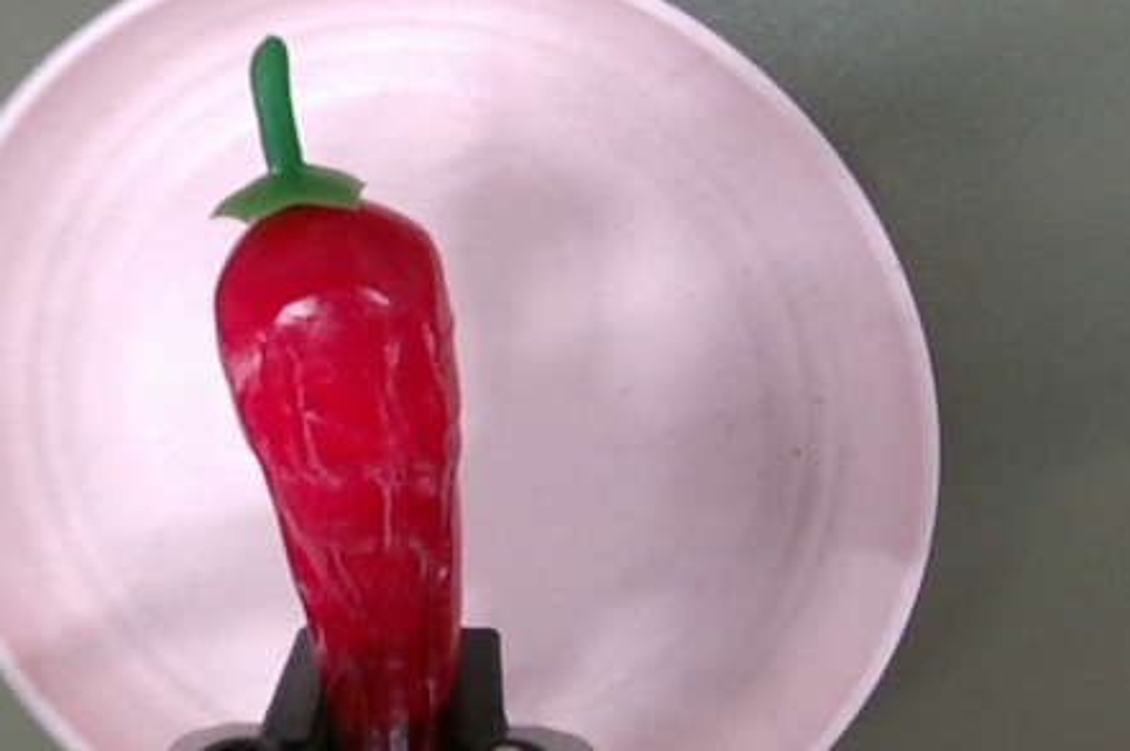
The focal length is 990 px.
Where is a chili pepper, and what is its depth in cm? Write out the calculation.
Position in the image: (333, 312)
Edges: (268, 488), (455, 458)
Apparent span = sqrt((455 - 268)^2 + (488 - 458)^2) = 189 px
Physical span: about 2.3 cm
Depth = focal length * physical span / apparent span = 990 * 2.3 / 189 = 12.0 cm
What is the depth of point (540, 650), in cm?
21.0
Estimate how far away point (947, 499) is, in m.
0.198
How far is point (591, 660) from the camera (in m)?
0.209
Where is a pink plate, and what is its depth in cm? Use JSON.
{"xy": [701, 466], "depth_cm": 19.5}
